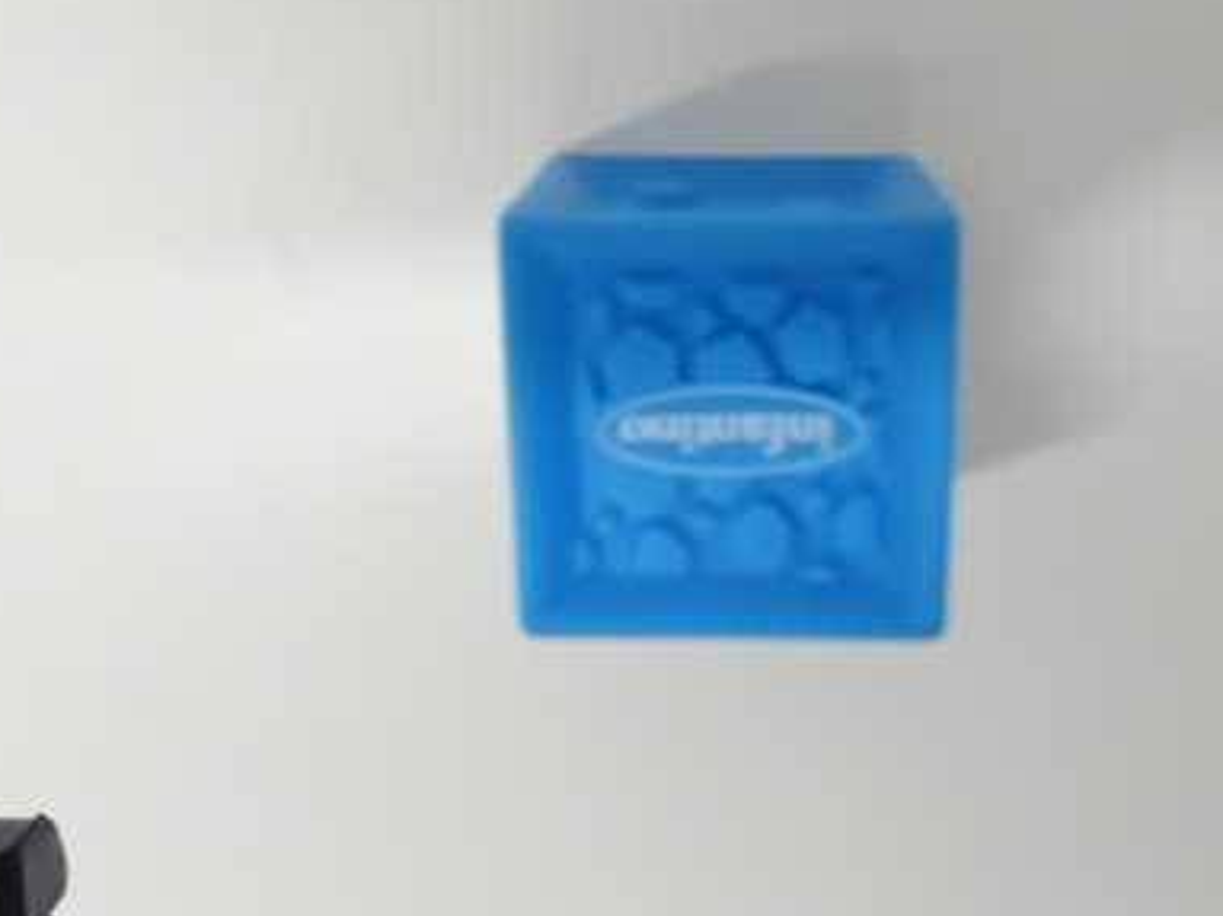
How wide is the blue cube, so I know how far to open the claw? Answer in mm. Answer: 53 mm
